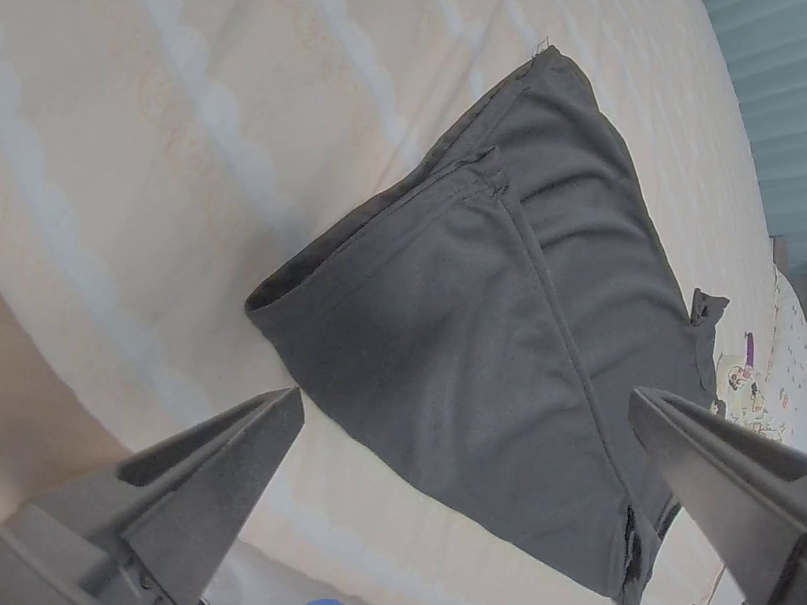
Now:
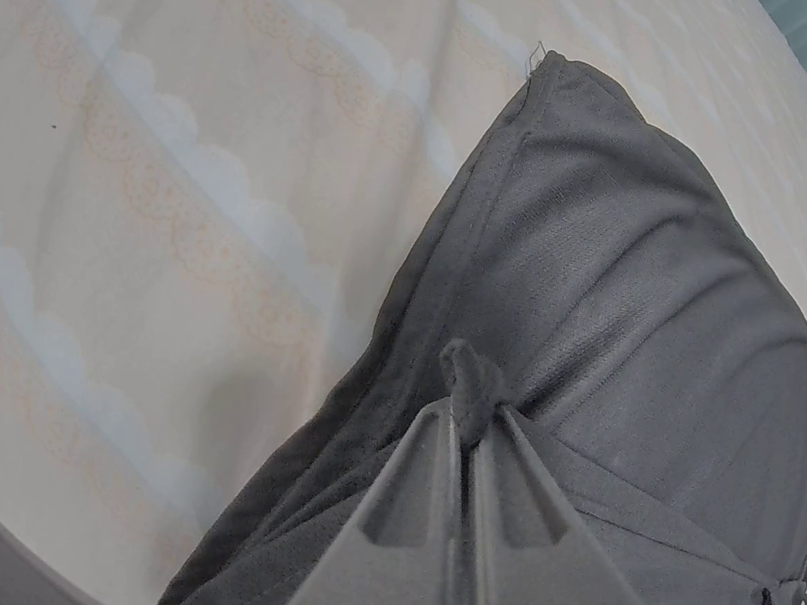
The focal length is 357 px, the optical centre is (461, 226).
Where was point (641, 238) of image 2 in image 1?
[577, 177]
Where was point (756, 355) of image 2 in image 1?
[639, 298]
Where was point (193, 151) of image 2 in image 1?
[342, 21]
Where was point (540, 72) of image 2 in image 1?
[543, 55]
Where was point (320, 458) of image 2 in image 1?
[389, 216]
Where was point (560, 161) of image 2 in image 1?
[541, 111]
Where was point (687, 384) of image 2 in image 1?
[588, 284]
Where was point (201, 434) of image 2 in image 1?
[310, 188]
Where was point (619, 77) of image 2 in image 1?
[590, 76]
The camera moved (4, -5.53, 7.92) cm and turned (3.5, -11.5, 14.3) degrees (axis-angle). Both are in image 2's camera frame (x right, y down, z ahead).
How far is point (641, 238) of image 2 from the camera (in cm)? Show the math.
Match in image 1: (577, 177)
Lens distortion: too large to triangulate
Depth ≈ 16.6 cm
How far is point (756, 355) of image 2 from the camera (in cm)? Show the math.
Match in image 1: (639, 298)
Lens distortion: too large to triangulate
Depth ≈ 19.9 cm
